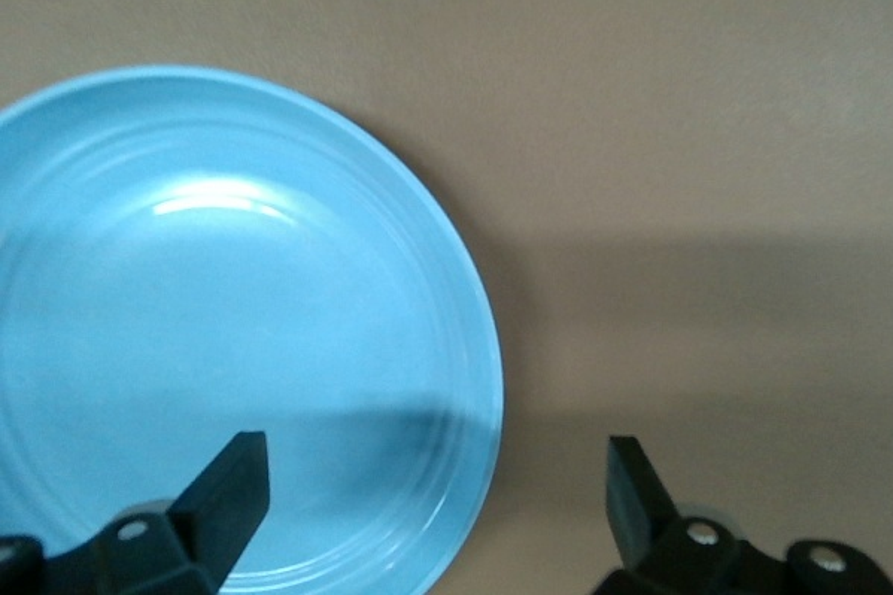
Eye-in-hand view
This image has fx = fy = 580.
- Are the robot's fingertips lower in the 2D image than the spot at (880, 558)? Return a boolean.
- false
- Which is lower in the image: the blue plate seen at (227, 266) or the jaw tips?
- the jaw tips
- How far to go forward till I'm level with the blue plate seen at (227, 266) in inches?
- 1.5 inches
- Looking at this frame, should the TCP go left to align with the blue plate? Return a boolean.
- true
